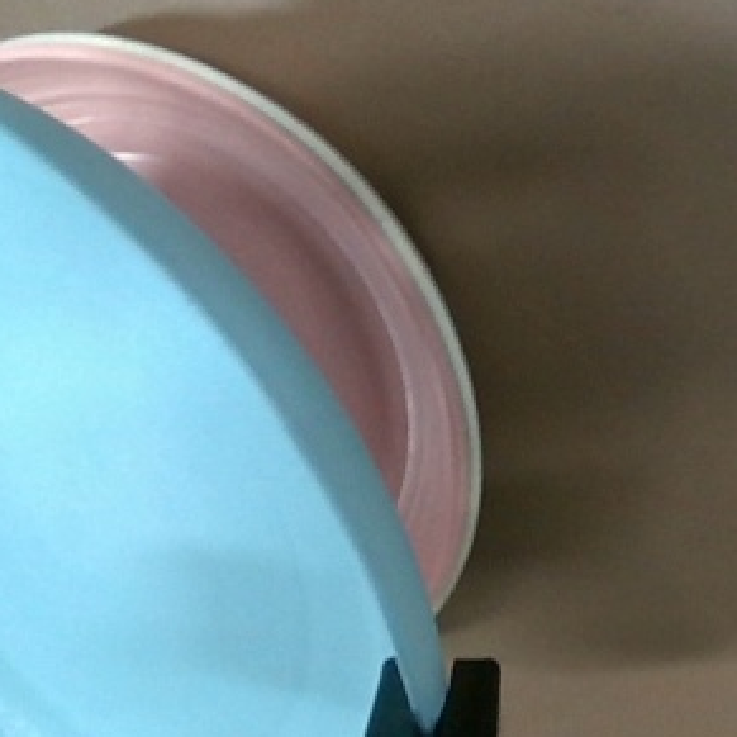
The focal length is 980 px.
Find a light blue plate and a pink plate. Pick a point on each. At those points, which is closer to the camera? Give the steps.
Light blue plate: pixel (41, 505), depth ≈ 19.2 cm
Pink plate: pixel (257, 181), depth ≈ 23.5 cm
Compare the depths: 19.2 < 23.5
Closer to the camera: light blue plate
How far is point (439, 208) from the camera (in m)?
0.247
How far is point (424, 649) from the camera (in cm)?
14.2
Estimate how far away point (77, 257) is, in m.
0.158
